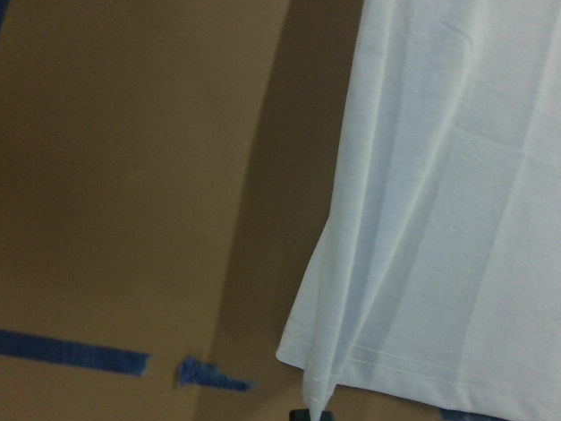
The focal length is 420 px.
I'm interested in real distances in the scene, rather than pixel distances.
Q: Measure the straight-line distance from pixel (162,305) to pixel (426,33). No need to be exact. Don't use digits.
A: One hundred seventy-six millimetres.
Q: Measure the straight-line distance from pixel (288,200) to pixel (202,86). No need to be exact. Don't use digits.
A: Sixty-one millimetres.
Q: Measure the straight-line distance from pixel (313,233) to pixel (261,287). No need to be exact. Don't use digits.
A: Thirty-four millimetres.
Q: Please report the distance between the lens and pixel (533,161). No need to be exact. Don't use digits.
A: Two hundred twenty millimetres.
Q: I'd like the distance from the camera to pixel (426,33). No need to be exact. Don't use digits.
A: Two hundred one millimetres.
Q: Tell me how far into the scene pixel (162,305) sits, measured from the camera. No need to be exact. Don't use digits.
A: One hundred seventy-five millimetres.
